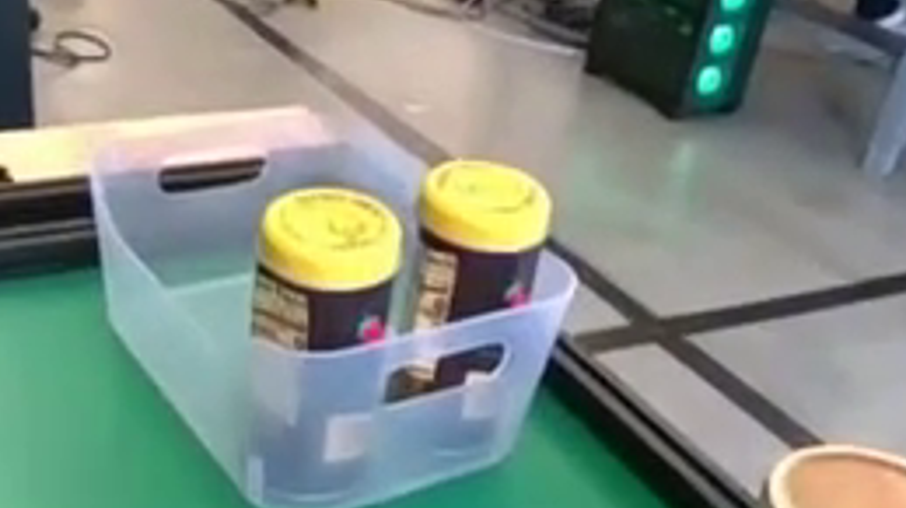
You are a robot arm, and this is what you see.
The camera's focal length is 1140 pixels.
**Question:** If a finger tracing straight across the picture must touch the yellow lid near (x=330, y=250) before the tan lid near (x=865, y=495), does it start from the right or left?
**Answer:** Left

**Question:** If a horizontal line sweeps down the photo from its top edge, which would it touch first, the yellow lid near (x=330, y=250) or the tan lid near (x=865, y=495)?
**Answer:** The yellow lid

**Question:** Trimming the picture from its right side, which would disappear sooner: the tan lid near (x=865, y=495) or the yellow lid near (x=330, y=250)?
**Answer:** The tan lid

